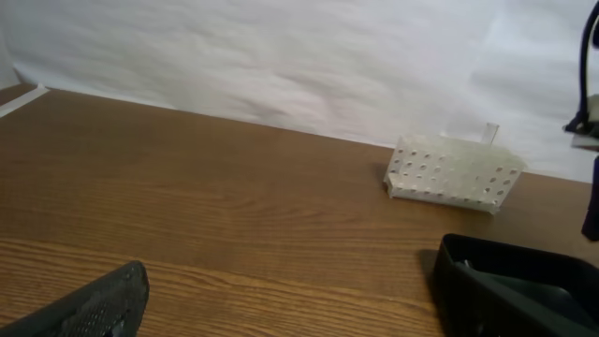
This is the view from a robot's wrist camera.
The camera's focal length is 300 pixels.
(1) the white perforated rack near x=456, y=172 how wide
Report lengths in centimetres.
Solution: 10.3 cm
